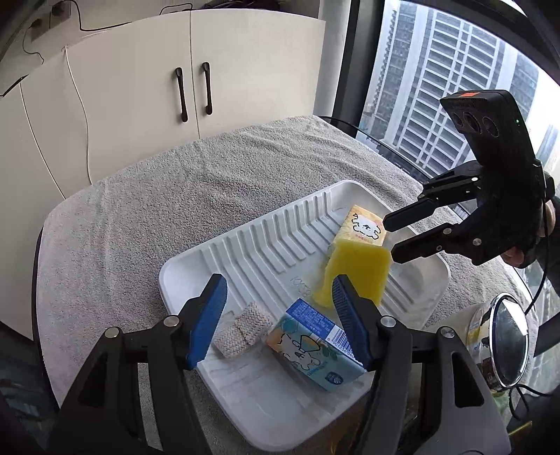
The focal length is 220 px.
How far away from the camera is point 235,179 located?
12.34 inches

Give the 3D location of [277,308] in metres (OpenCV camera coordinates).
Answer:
(-0.001, 0.081, 0.197)

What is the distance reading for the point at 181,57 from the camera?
0.310 metres

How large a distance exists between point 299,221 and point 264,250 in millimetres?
57

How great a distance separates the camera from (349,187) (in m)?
0.286

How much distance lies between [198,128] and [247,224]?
36.7 centimetres

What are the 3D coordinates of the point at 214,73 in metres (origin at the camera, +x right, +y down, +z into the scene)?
(-0.142, -0.336, 0.381)

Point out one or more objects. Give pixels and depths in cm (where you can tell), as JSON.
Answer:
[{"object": "blue Vinda tissue pack", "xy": [315, 350], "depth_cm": 12.7}, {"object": "white ribbed tray", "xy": [266, 245], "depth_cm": 24.2}, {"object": "yellow sponge", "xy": [354, 277]}, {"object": "dog drawing", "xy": [364, 224], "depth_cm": 23.7}, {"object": "shiny round lid", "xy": [508, 336]}, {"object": "grey towel", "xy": [158, 196], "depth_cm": 28.5}]

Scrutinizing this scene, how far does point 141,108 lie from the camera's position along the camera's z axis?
1.098 ft

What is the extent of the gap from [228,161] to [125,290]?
0.257 meters

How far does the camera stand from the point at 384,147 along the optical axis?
18.06 inches

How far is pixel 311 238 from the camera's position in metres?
0.255

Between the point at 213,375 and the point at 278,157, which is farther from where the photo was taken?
the point at 278,157

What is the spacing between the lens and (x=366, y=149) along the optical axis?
417 millimetres

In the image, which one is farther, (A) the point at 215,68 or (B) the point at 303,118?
(B) the point at 303,118

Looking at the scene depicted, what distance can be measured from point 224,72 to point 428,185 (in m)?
0.463

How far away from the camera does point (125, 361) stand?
0.052 m

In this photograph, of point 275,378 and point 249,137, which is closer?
point 275,378
